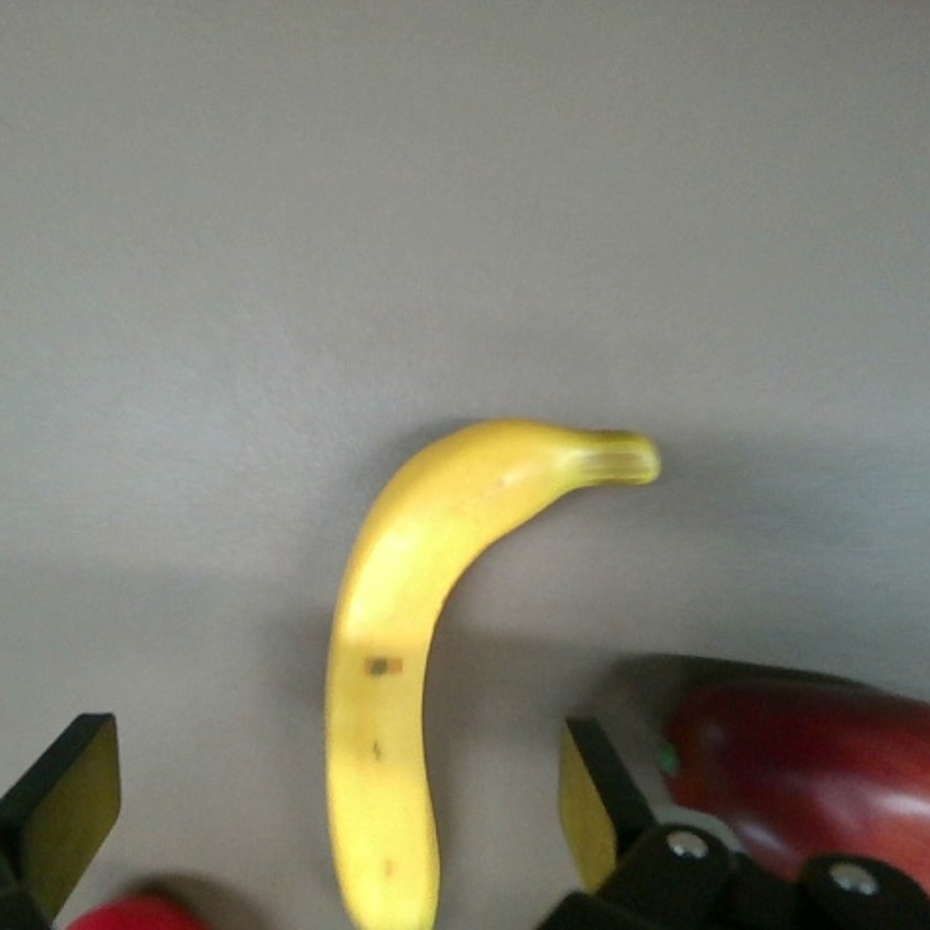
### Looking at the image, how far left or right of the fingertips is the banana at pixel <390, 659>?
Estimate: 1.2 cm to the right.

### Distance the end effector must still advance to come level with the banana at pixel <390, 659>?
Looks like 7.3 cm.

